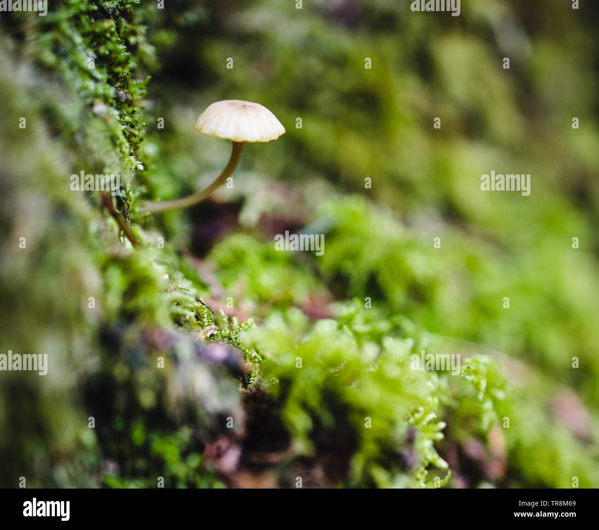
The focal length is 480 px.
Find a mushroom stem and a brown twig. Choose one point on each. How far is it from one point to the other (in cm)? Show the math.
Mushroom stem: pixel (205, 191), depth ≈ 8.4 cm
Brown twig: pixel (119, 219), depth ≈ 7.3 cm
Offset across the image ≈ 1.2 cm
Depth offset = 8.4 - 7.3 = 1.1 cm
Straight-line distance = sqrt(offset across the image^2 + depth offset^2) = sqrt(1.2^2 + 1.1^2) = 1.6 cm
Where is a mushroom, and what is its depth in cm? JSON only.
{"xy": [231, 129], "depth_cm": 7.2}
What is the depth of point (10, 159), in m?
0.064
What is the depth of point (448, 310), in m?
0.113
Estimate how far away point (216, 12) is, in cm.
12.3
